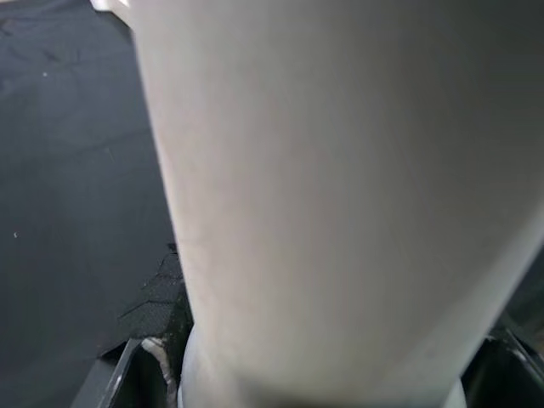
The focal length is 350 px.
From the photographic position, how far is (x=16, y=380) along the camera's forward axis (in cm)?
19.1

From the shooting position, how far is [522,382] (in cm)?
6.3

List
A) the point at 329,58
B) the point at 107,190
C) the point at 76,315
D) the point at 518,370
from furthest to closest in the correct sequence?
the point at 107,190 → the point at 76,315 → the point at 518,370 → the point at 329,58

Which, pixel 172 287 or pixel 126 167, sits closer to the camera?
pixel 172 287

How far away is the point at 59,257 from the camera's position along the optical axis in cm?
24.9

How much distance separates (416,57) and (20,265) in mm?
289

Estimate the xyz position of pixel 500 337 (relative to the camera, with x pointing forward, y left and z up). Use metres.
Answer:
(0.067, -0.044, -0.026)

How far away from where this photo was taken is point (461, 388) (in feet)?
0.231

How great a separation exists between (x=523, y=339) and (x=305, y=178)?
0.056m

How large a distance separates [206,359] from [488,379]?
5.6cm

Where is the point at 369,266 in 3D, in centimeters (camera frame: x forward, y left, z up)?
(5.1, -1.4, -0.9)

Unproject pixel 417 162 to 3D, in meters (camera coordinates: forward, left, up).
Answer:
(0.046, -0.019, 0.006)

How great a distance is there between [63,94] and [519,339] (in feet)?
1.531

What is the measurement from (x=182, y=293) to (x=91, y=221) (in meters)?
0.233

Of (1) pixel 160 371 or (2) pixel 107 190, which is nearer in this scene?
(1) pixel 160 371

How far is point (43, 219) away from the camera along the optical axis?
27.7 cm

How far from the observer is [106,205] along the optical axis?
28.2 cm

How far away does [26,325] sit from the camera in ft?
0.696

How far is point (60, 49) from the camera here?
47.1 centimetres

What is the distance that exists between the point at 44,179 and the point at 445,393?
0.347m

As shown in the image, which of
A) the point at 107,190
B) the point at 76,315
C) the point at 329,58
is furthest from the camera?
the point at 107,190

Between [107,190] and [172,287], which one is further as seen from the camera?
[107,190]

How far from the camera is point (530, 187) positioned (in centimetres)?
4.8
